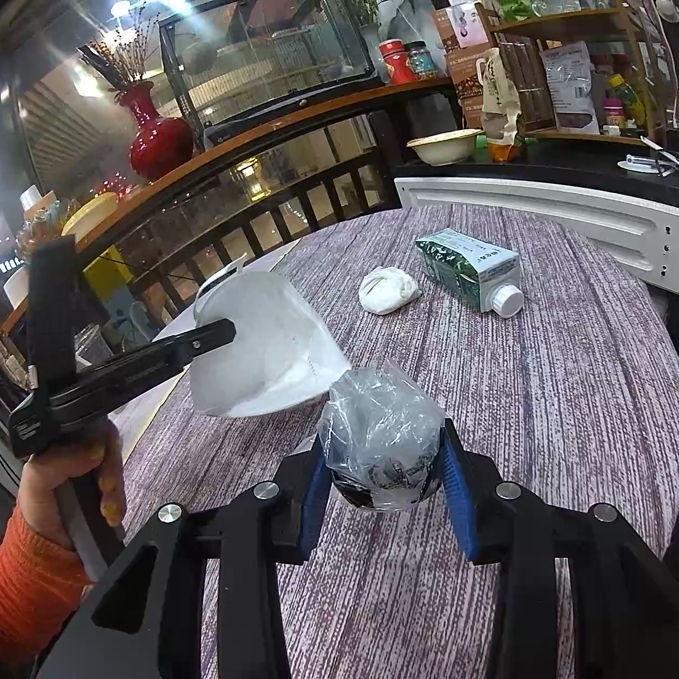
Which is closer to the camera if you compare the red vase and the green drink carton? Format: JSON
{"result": "green drink carton"}

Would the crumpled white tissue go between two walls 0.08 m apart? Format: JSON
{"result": true}

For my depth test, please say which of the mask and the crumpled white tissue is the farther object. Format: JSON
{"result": "crumpled white tissue"}

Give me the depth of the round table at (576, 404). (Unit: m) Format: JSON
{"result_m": 0.189}

